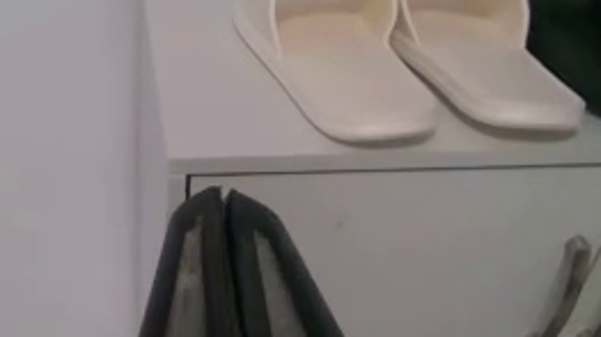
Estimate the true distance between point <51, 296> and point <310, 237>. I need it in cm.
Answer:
40 cm.
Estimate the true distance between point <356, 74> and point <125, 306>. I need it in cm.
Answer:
41 cm.
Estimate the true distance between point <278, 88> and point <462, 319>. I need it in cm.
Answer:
17 cm.
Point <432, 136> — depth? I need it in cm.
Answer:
38 cm.
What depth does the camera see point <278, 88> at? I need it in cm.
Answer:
40 cm.
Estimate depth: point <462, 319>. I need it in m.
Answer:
0.44 m.
